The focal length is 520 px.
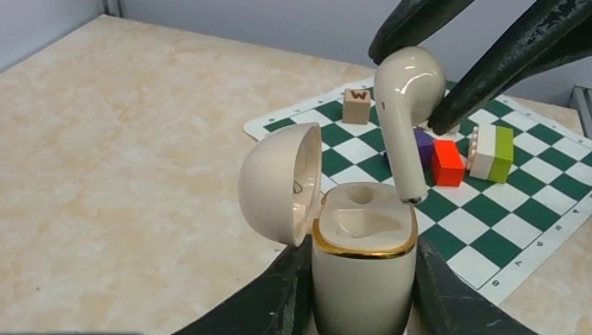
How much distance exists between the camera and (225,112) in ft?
2.010

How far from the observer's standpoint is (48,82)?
2.123 ft

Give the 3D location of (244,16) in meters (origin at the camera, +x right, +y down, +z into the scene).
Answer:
(-0.077, -0.232, 0.810)

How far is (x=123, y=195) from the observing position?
0.490 metres

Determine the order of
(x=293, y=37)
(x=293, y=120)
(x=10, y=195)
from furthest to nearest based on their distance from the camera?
(x=293, y=37) → (x=293, y=120) → (x=10, y=195)

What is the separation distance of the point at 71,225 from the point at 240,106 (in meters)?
0.240

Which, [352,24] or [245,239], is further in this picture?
[352,24]

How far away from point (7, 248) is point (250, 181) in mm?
402

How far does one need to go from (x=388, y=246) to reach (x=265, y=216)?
25 millimetres

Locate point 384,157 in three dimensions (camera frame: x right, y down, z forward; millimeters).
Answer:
(96, -11, 547)

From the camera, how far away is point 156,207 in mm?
480

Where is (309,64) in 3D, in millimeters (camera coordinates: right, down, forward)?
(21, -143, 725)

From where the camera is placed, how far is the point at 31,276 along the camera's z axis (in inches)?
16.26

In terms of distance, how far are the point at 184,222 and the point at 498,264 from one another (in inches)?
10.97

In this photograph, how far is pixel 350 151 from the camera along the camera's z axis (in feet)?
1.835

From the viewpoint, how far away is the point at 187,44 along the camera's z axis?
0.751m

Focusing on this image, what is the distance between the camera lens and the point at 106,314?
386 millimetres

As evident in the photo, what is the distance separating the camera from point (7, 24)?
69.5 centimetres

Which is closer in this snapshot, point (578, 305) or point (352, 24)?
point (578, 305)

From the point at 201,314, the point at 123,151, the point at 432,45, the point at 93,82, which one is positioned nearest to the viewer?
the point at 201,314

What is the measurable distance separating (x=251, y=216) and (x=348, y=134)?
1.606 feet

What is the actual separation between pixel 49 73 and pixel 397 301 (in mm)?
661

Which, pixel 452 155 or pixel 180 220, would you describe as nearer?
pixel 180 220
